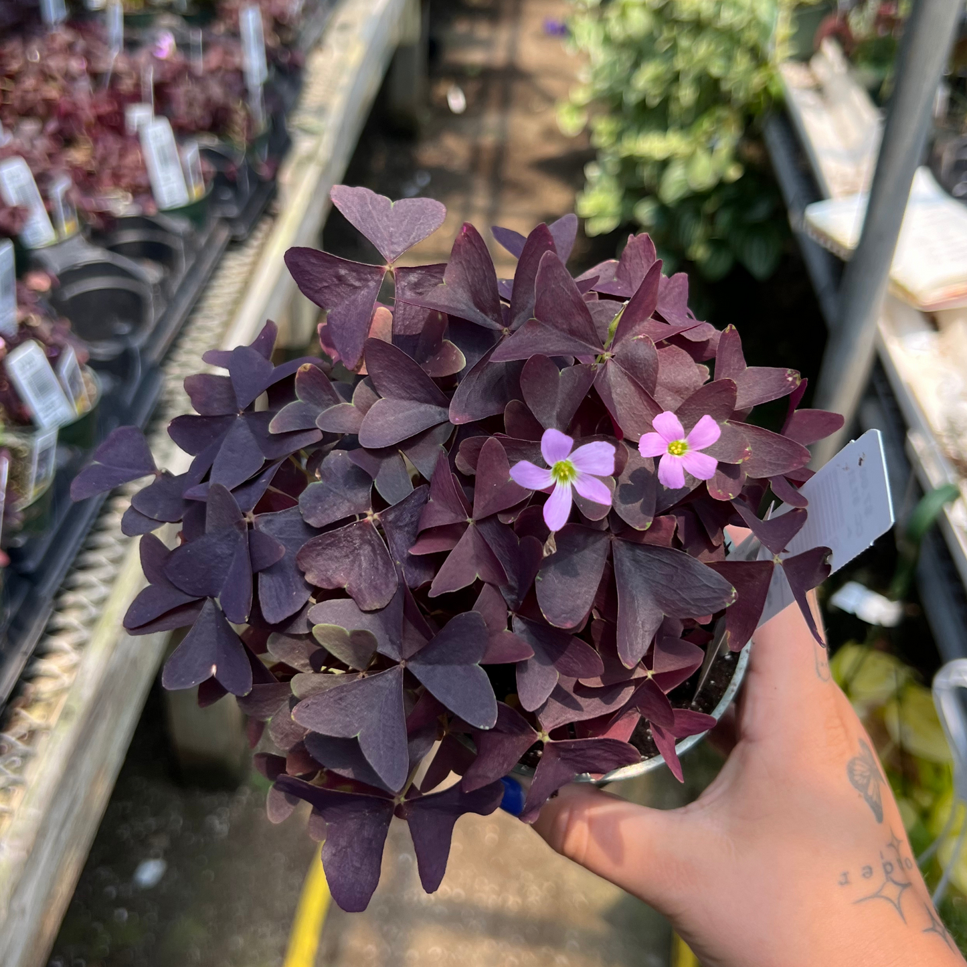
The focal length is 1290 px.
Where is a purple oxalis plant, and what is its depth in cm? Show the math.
Pixel: (466, 529)
Endpoints: (170, 686), (791, 373)
Apparent size = sqrt((791 - 170)**2 + (686 - 373)**2) = 695 px
Actual size ~ 18.8 cm
Depth = focal length * actual size / apparent size = 1290 * 18.8 / 695 = 34.9 cm
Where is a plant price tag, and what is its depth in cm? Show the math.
Pixel: (838, 512)
Endpoints: (763, 623), (881, 435)
Apparent size = sqrt((881 - 763)**2 + (623 - 435)**2) = 222 px
Actual size ~ 6.1 cm
Depth = focal length * actual size / apparent size = 1290 * 6.1 / 222 = 35.4 cm
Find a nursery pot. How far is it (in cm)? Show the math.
Pixel: (691, 741)
Endpoints: (517, 773), (747, 665)
Apparent size = sqrt((747 - 517)**2 + (773 - 665)**2) = 254 px
Actual size ~ 8.2 cm
Depth = focal length * actual size / apparent size = 1290 * 8.2 / 254 = 41.6 cm
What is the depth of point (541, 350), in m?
0.330
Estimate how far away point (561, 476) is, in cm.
32.5
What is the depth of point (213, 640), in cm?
35.1
